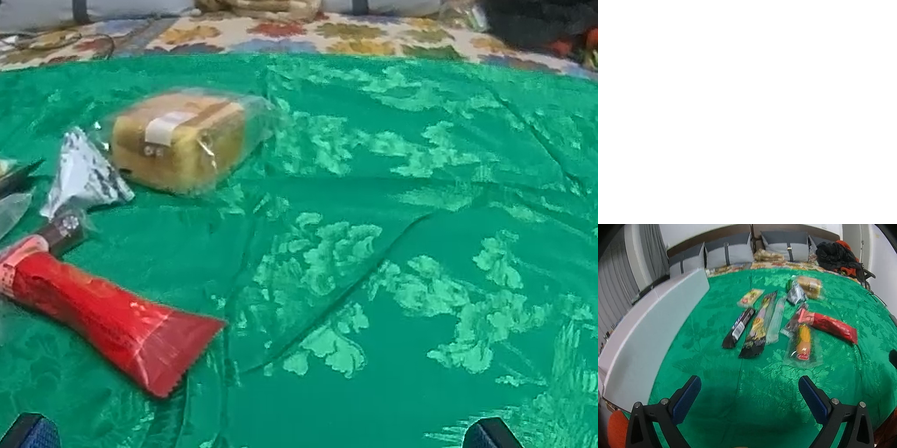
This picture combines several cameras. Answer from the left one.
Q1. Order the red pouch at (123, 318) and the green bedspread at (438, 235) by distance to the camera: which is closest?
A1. the red pouch

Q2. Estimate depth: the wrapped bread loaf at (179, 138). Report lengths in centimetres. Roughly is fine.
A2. about 33 cm

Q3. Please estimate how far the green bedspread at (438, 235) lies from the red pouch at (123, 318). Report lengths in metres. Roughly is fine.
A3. about 0.19 m

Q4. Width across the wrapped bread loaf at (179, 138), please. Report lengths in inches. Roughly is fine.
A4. about 4 in

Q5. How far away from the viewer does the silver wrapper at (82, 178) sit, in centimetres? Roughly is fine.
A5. about 33 cm

